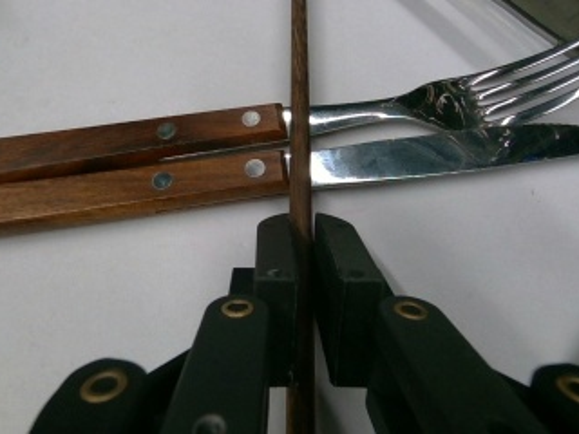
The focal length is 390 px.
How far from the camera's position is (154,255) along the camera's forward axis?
0.113 meters

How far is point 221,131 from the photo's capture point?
0.119 metres

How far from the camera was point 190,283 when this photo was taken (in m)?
0.110

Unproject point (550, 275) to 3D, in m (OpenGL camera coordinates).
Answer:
(0.071, -0.016, -0.112)

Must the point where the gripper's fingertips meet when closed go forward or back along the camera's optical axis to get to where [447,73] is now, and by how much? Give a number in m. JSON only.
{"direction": "forward", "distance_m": 0.028}

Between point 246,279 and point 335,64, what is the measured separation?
92 mm

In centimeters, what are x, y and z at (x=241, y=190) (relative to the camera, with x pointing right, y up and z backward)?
(-1.4, 0.8, -11.2)

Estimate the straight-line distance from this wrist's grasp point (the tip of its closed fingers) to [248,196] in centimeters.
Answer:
2.0

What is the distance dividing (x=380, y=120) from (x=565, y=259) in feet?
0.215

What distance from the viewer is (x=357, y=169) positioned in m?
0.119

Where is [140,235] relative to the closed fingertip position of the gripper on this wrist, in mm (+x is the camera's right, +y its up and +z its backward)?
(-46, 3, -3)

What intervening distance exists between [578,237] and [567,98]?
0.043 metres

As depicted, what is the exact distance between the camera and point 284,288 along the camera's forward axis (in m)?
0.072

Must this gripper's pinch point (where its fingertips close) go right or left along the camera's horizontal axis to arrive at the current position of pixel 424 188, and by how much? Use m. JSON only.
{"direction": "right", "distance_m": 0.040}

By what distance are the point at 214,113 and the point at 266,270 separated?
6.7 cm

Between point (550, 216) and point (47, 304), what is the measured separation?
14.7 centimetres

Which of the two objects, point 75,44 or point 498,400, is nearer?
point 498,400

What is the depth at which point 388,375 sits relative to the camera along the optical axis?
6.6 cm

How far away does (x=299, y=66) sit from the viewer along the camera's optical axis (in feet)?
0.422

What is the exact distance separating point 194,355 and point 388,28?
0.461ft

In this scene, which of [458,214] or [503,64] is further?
[503,64]

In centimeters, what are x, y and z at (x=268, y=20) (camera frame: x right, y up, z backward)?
(-0.8, 7.7, -15.3)

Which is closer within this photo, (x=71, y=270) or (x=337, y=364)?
(x=337, y=364)

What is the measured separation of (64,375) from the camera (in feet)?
0.324

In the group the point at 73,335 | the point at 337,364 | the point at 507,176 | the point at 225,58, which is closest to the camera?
the point at 337,364

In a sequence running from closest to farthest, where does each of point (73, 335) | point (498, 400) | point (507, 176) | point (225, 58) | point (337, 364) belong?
1. point (498, 400)
2. point (337, 364)
3. point (73, 335)
4. point (507, 176)
5. point (225, 58)

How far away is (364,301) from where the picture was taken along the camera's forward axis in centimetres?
7.2
